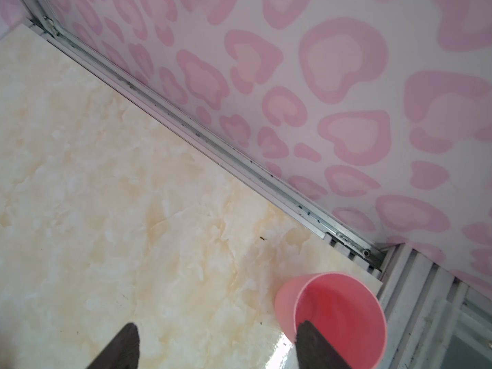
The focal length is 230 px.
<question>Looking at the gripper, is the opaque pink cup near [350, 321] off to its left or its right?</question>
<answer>Right.</answer>
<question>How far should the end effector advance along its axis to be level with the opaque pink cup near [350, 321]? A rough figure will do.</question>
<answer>100 mm.</answer>
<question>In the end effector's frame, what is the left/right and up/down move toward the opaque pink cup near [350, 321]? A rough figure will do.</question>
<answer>138 mm to the right, 117 mm down.</answer>
